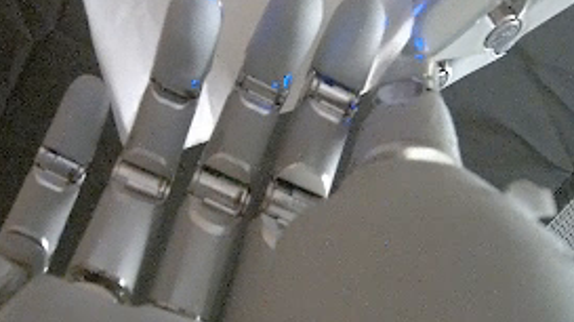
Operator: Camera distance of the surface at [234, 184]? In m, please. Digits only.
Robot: 0.120
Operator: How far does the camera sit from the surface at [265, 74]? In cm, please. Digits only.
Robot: 12.7
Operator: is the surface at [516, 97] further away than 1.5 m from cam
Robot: no
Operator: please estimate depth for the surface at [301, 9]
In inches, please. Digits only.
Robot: 5.2
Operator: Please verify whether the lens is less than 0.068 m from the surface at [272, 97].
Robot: no
